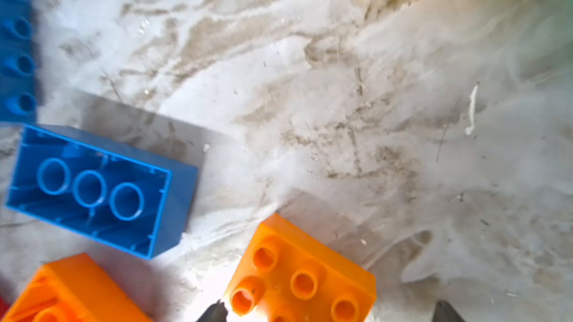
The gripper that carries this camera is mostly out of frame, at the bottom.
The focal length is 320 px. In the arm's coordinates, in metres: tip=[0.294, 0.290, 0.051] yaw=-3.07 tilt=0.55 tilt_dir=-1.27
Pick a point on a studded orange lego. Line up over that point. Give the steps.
Studded orange lego: pixel (296, 284)
Where the gripper would land: (336, 305)
Offset right in the picture ≈ -0.014 m
Offset up in the picture ≈ 0.006 m
Picture right, in the arm's axes = (cos(yaw), sin(yaw)) = (cos(-3.07), sin(-3.07)) = (-0.997, -0.072)
Picture up, in the arm's axes = (-sin(yaw), cos(yaw)) = (0.072, -0.997)
Move = offset right × picture right + offset up × picture up = -0.014 × (-0.997, -0.072) + 0.006 × (0.072, -0.997) = (0.014, -0.005) m
Goal = tip + move = (0.294, 0.290) + (0.014, -0.005) = (0.308, 0.285) m
Length of the move = √(0.014² + (-0.005)²) = 0.015 m
Lined up before moving (within 0.02 m)? 0.015 < 0.02, so yes
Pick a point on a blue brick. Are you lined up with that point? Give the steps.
Blue brick: pixel (116, 193)
Where the gripper would land: (336, 305)
Offset right in the picture ≈ -0.085 m
Offset up in the picture ≈ 0.032 m
Picture right, in the arm's axes = (cos(yaw), sin(yaw)) = (cos(-3.07), sin(-3.07)) = (-0.997, -0.072)
Picture up, in the arm's axes = (-sin(yaw), cos(yaw)) = (0.072, -0.997)
Move = offset right × picture right + offset up × picture up = -0.085 × (-0.997, -0.072) + 0.032 × (0.072, -0.997) = (0.087, -0.026) m
Goal = tip + move = (0.294, 0.290) + (0.087, -0.026) = (0.381, 0.264) m
Length of the move = √(0.087² + (-0.026)²) = 0.091 m
Lined up (within 0.02 m)? 0.091 ≥ 0.02, so no
